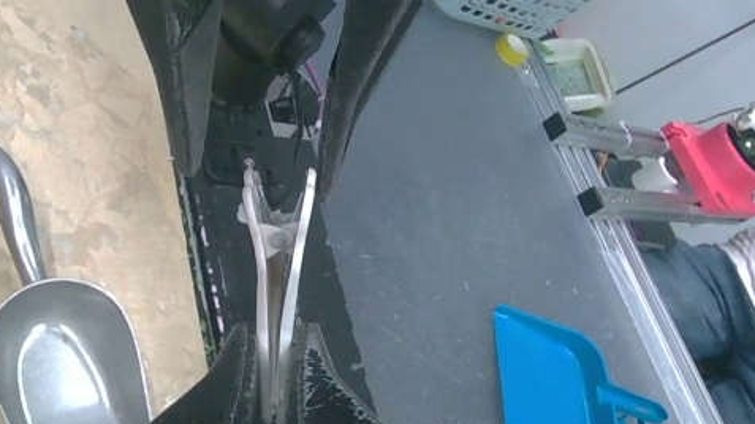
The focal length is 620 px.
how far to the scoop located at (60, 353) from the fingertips It measures 10.6 inches.
